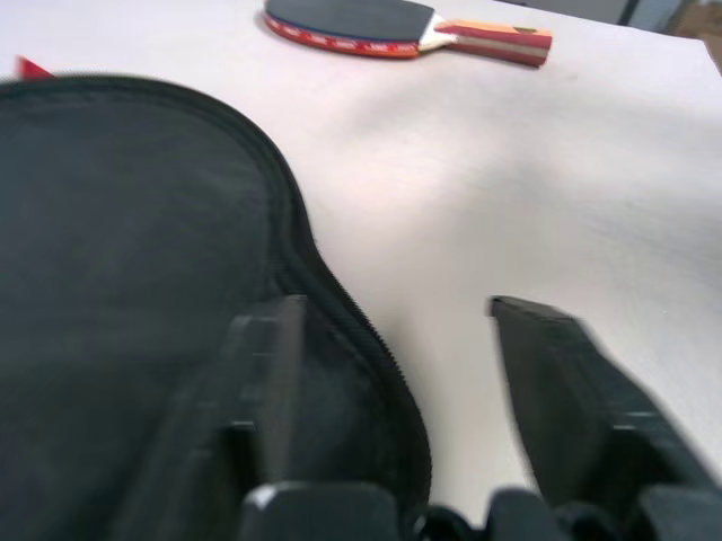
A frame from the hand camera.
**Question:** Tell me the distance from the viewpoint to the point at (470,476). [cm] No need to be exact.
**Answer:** about 12 centimetres

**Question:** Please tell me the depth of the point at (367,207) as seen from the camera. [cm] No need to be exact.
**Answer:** about 20 centimetres

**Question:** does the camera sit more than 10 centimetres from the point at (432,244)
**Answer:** yes

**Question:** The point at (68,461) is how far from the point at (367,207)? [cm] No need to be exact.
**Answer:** about 15 centimetres

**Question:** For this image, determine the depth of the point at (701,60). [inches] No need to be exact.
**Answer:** about 18 inches

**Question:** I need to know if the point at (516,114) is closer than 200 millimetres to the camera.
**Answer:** no

